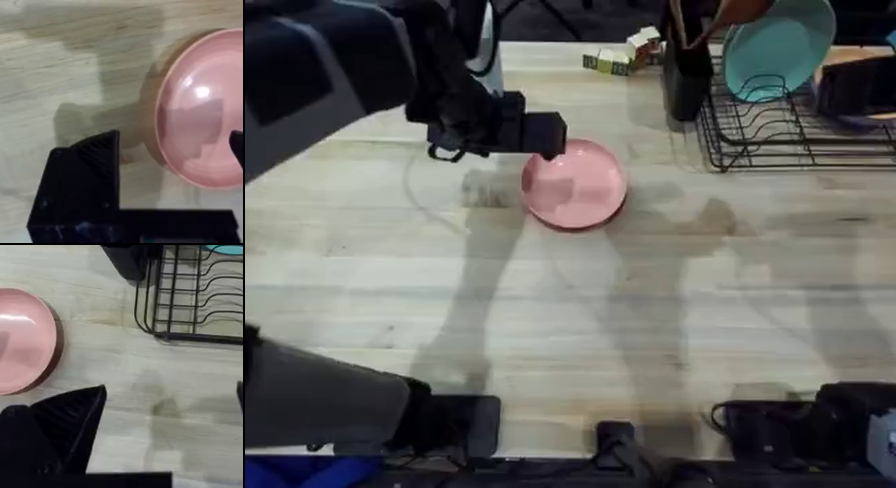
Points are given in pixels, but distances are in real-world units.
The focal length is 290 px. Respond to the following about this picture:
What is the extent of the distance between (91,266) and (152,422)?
287 millimetres

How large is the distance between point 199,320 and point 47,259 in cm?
28.7

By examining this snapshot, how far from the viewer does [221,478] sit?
425 mm

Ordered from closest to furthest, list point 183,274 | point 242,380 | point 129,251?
point 129,251
point 242,380
point 183,274

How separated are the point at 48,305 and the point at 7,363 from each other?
0.387 feet

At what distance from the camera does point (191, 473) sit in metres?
0.434

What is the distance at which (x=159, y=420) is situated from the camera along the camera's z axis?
1.498 ft

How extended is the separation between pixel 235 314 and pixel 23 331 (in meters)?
0.356

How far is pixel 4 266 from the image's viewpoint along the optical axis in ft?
1.805

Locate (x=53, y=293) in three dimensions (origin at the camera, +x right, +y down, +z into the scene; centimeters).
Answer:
(-11.5, -12.6, 52.5)

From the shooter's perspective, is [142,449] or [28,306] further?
[28,306]

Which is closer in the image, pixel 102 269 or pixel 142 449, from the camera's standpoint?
pixel 142 449

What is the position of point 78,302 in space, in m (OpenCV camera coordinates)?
(-0.071, -0.108, 0.514)

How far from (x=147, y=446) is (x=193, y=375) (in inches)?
5.17

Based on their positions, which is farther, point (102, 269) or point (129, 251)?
point (102, 269)

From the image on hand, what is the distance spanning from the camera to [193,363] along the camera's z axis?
0.462 m

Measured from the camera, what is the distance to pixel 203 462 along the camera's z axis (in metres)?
0.434

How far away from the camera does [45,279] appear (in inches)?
20.95

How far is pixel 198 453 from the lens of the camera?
17.22 inches

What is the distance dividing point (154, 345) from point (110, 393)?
10.7 centimetres

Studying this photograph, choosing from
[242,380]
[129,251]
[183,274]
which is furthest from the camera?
[183,274]

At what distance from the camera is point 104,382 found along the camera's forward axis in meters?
0.483

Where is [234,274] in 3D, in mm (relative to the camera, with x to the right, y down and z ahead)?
(191, -158, 473)
